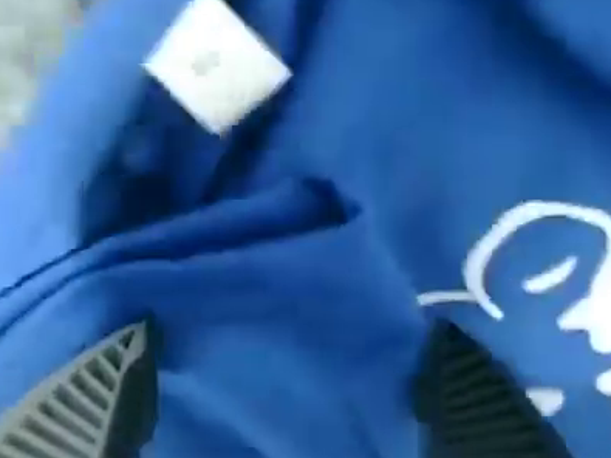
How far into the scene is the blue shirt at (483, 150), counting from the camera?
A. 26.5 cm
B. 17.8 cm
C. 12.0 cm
C. 12.0 cm
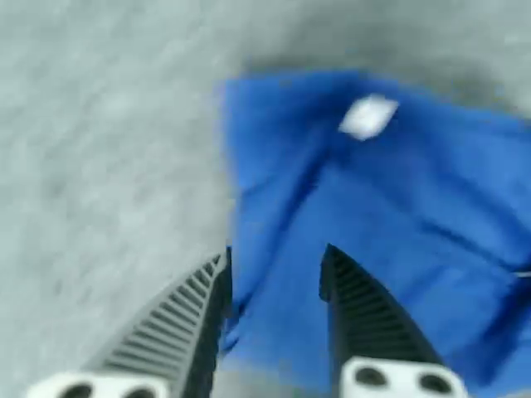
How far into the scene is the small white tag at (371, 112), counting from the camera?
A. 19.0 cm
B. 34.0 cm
A. 19.0 cm
